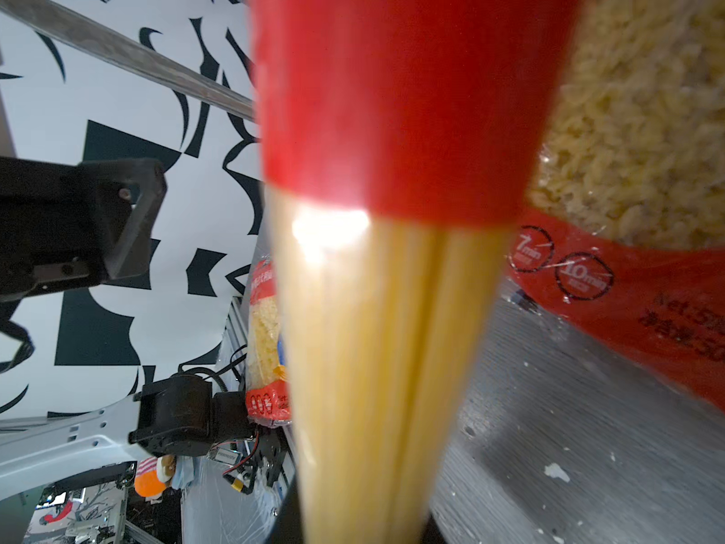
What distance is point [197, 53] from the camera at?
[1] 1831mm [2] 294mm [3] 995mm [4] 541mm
[4]
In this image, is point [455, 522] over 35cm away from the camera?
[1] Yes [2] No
[2]
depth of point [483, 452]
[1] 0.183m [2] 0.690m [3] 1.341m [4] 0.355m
[1]
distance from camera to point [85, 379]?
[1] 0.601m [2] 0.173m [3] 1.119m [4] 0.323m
[1]
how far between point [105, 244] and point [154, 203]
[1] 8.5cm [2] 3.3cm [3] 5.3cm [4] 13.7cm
[3]
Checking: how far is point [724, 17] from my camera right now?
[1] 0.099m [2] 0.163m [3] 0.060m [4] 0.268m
[1]
